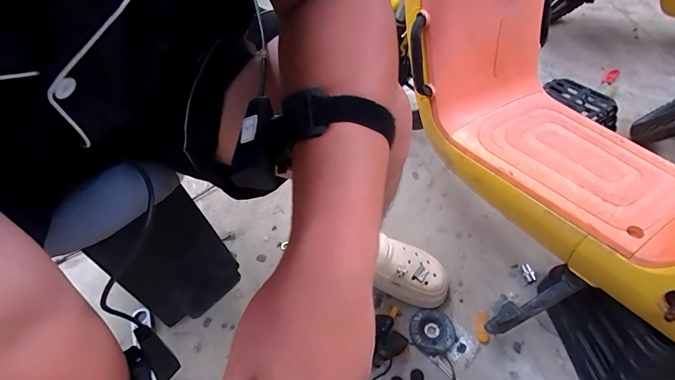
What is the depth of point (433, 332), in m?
0.690
